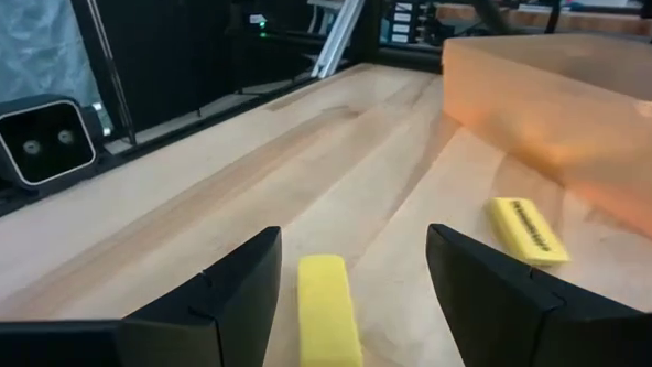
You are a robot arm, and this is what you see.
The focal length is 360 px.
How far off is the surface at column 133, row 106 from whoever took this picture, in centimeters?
Around 215.7 cm.
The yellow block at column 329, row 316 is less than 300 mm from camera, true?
Yes.
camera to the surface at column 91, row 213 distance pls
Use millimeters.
Around 205 mm.
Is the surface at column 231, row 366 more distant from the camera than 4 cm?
Yes.
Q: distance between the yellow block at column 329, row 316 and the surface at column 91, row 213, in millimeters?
Around 156 mm.
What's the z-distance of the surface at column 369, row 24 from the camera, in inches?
Around 19.9 in.
